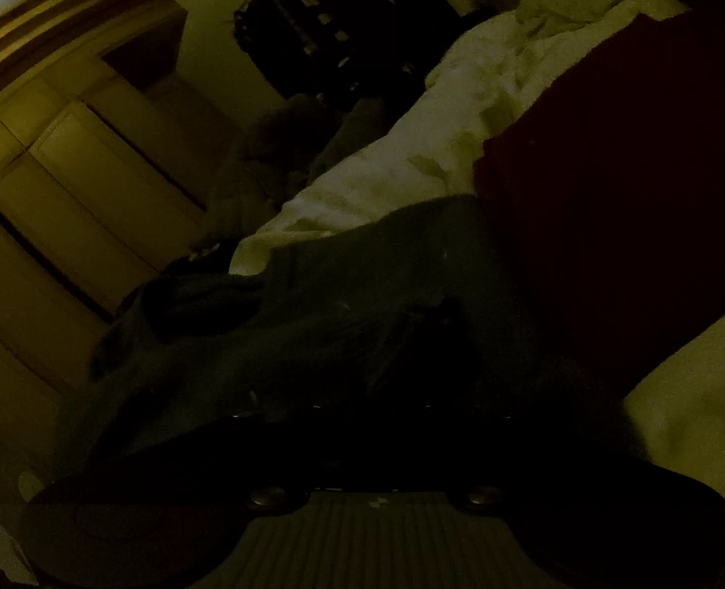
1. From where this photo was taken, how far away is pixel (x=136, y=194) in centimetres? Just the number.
152
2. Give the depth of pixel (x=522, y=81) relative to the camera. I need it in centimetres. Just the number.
37
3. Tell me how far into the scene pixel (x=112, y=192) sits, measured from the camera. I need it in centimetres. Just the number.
143
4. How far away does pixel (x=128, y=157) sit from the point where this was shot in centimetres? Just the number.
151
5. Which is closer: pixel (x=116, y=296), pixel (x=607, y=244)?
pixel (x=607, y=244)
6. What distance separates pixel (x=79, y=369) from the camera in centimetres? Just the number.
118
